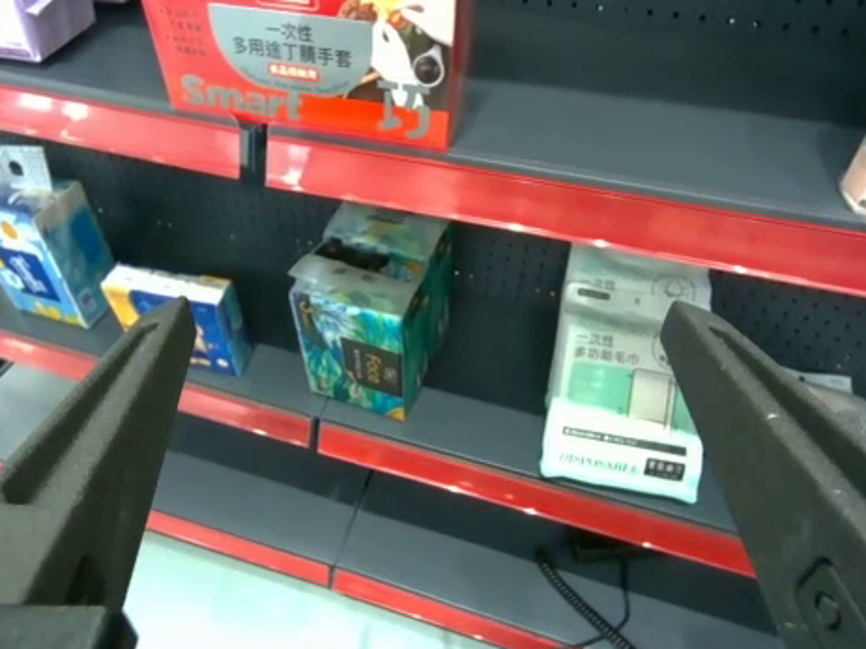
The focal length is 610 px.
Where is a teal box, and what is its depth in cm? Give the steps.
Position in the image: (32, 227)
Edge pixels: (13, 188), (82, 325)
Size in the image = sqrt((82 - 13)**2 + (325 - 188)**2) = 153 px
Physical size ~ 18.6 cm
Distance from the camera = focal length * physical size / size in the image = 610 * 18.6 / 153 = 74.2 cm
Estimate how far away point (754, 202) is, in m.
0.41
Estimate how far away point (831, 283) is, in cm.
40.3
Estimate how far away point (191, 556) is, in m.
1.12
